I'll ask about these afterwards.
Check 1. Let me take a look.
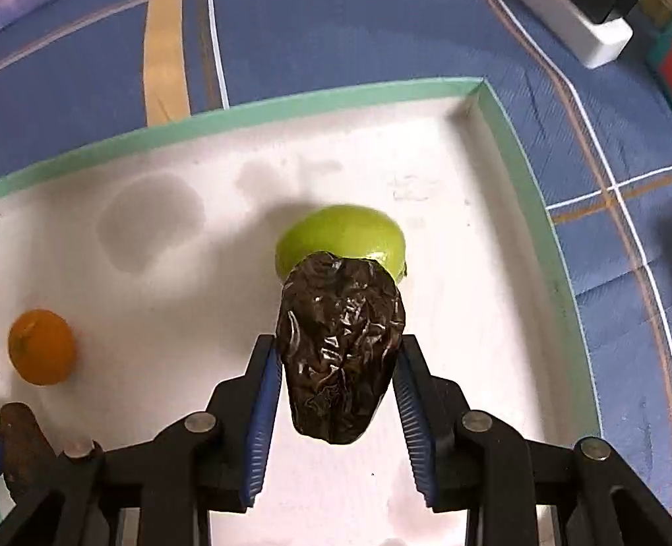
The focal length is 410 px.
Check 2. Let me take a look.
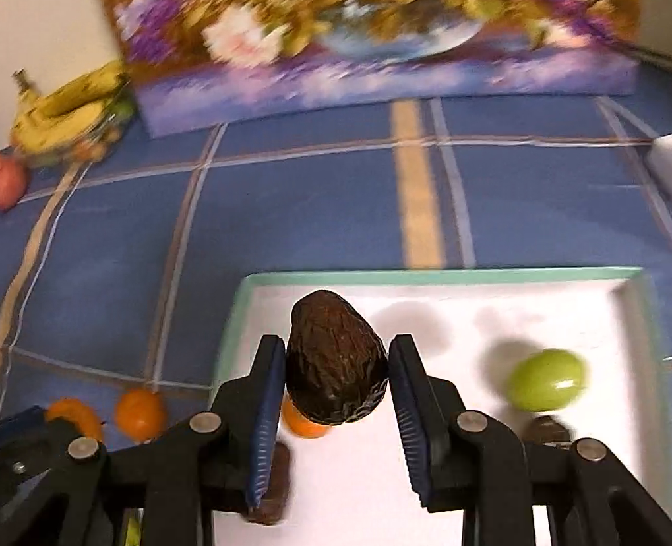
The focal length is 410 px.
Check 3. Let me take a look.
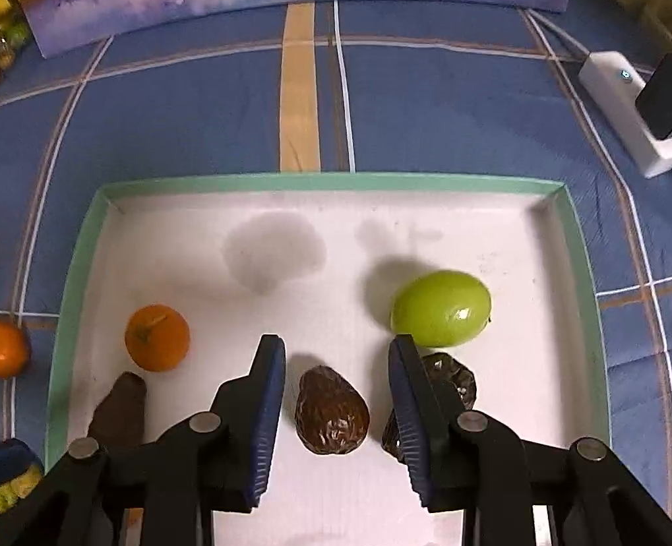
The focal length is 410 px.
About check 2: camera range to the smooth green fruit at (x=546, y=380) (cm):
20.1
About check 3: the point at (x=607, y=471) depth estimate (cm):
5.6
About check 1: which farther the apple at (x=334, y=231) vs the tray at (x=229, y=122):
tray
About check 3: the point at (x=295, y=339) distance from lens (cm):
20.9
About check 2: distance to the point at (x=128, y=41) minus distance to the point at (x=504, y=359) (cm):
9.9
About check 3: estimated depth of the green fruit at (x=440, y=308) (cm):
17.9
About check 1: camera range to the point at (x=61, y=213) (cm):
18.0
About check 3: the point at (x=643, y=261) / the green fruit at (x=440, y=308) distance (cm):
16.7
